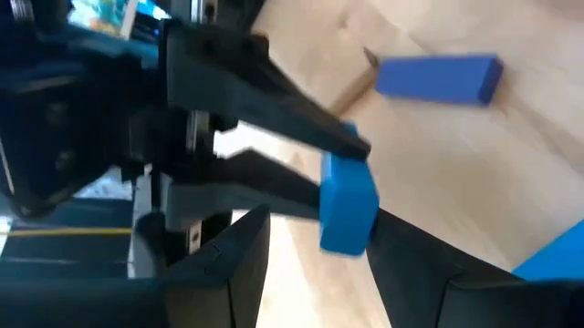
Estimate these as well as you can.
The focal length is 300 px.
**Tell me how far into the scene the blue block at (441, 78) sits, measured from the camera.
1. 3.6 inches
2. 6.8 inches
3. 1.9 inches**
2. 6.8 inches

**vertical offset of the blue block at (441, 78) from the tool axis in the gripper frame?
1. down: 1.8 inches
2. up: 1.8 inches**
2. up: 1.8 inches

**I need to center on the blue block at (441, 78). Shift left or right?
1. left
2. right**
2. right

